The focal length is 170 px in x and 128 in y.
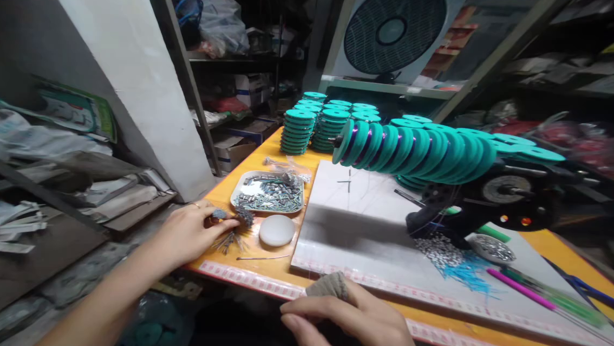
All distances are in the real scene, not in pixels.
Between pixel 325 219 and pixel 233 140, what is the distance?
44.91 inches

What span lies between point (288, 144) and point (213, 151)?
0.76m

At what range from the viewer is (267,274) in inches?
8.81

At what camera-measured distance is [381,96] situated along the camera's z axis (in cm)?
96.3

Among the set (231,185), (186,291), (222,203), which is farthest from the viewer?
(186,291)

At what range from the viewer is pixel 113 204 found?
667 mm

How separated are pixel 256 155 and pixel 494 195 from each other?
1.463ft

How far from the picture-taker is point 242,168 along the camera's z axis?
0.41 metres

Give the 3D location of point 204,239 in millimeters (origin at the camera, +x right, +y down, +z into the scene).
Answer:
(-126, 107, 195)

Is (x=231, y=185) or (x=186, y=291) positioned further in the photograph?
(x=186, y=291)

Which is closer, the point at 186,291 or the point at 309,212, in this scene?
the point at 309,212

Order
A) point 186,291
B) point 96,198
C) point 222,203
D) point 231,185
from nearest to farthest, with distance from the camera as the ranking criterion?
point 222,203, point 231,185, point 186,291, point 96,198

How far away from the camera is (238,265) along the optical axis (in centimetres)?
22.5

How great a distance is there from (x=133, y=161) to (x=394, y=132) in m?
1.04

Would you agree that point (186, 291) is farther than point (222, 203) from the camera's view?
Yes

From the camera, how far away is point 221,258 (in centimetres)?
22.6

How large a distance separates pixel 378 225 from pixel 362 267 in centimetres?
10.4

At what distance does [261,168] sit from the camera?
0.42m

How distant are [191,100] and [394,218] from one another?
39.17 inches

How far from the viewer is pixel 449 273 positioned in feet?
0.88

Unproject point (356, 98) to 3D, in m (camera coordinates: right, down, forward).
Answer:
(0.260, -0.529, 0.975)

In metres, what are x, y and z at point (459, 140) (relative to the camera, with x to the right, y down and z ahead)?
(0.160, -0.045, 0.208)

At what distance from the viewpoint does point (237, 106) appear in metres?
1.07
